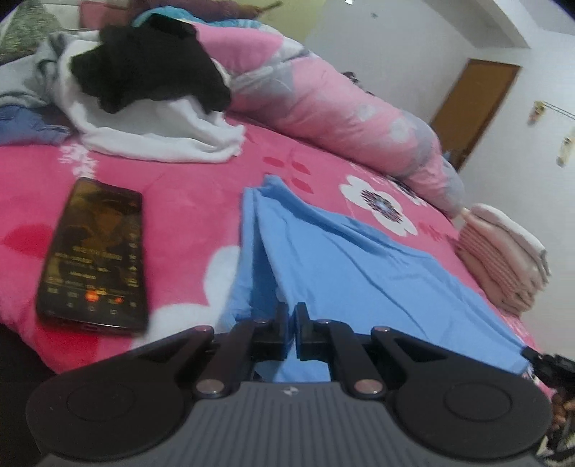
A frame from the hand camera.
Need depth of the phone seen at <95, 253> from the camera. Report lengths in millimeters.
153mm.
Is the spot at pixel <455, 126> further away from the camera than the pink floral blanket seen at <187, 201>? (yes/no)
Yes.
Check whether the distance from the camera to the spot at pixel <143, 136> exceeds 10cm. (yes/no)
Yes.
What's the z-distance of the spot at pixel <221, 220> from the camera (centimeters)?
26.9cm.
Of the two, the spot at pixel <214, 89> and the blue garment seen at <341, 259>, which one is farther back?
The spot at pixel <214, 89>.
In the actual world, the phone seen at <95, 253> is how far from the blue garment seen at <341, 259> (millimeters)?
259mm.
